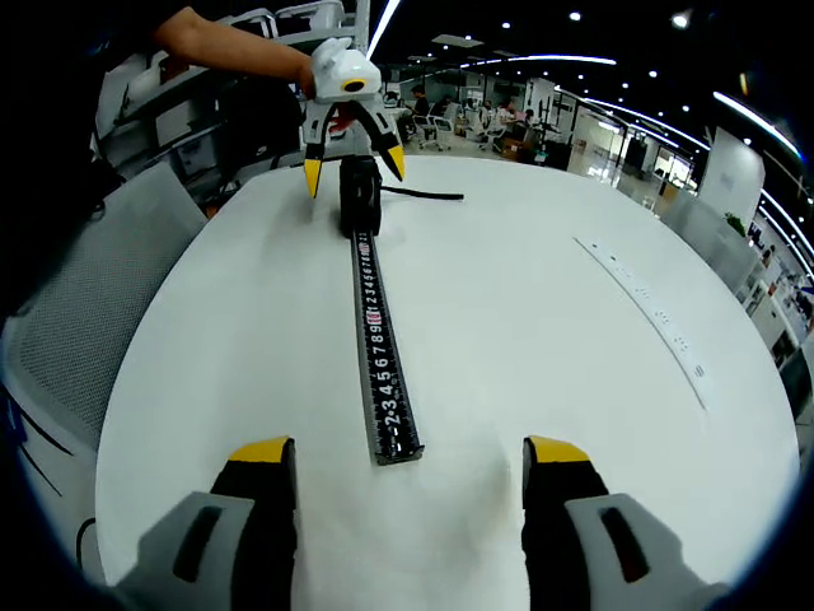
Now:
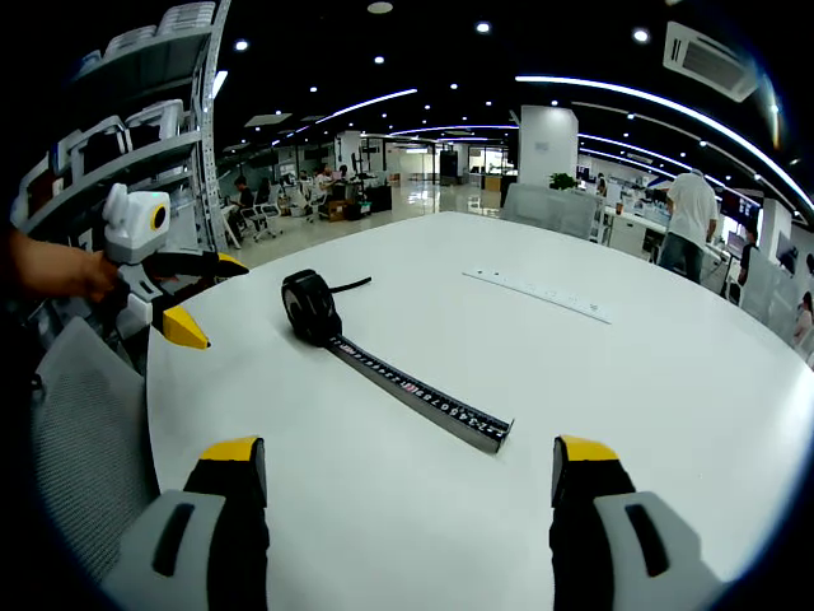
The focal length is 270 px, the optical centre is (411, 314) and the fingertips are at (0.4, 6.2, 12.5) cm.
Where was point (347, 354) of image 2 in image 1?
[358, 253]
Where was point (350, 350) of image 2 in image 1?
[365, 251]
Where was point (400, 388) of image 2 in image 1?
[363, 314]
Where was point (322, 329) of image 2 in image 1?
[355, 218]
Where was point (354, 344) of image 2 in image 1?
[375, 246]
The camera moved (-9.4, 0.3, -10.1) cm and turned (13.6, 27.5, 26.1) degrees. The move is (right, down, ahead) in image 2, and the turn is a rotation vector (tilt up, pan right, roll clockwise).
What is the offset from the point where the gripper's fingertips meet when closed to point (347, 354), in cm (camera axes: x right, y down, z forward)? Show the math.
In image 1: (358, 253)
Lens distortion: small
With the camera's turn undone = (358, 253) rotated by (-13.6, -27.5, -26.1) degrees = (189, 381)
Disparity in x = 189 - 347 = -158 px
Pixels from centre = 189 - 411 = -222 px
Depth = (focal length × move right - pixels from centre × move ahead) / disparity = (270 × (-9.4) - (-222) × (-10.1)) / (-158) = (-2538 - 2242.2) / (-158) = -4780.2 / (-158) = 30.3 cm
Right of the camera ≈ -7.4 cm
Down from the camera ≈ 4.6 cm
From the fingertips = (right, down, depth) - fingertips = (-7.4, 4.6, 30.3) - (0.4, 6.2, 12.5) = (-7.8, -1.6, 17.8) cm
Between the fingers? no
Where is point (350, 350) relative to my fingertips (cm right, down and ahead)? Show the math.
In image 1: (365, 251)
Lens distortion: small
With the camera's turn undone = (365, 251) rotated by (-13.6, -27.5, -26.1) degrees = (198, 375)
Disparity in x = 198 - 350 = -152 px
Pixels from centre = 198 - 411 = -213 px
Depth = (focal length × move right - pixels from centre × move ahead) / disparity = (270 × (-9.4) - (-213) × (-10.1)) / (-152) = (-2538 - 2151.3) / (-152) = -4689.3 / (-152) = 30.9 cm
Right of the camera ≈ -7.2 cm
Down from the camera ≈ 4.2 cm
From the fingertips = (right, down, depth) - fingertips = (-7.2, 4.2, 30.9) - (0.4, 6.2, 12.5) = (-7.6, -2.0, 18.4) cm
Between the fingers? no
